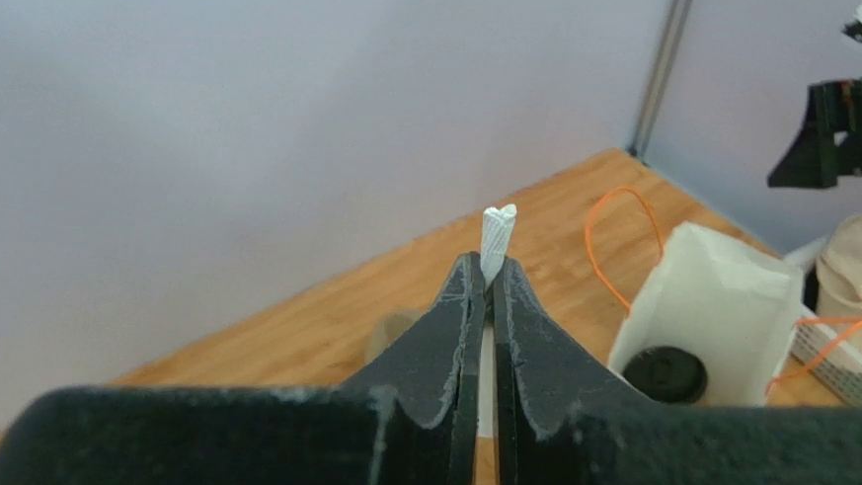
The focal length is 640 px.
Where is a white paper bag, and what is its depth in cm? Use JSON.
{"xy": [717, 306], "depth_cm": 64.5}
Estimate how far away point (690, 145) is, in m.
1.157
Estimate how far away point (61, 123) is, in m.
0.544
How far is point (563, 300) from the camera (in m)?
0.891
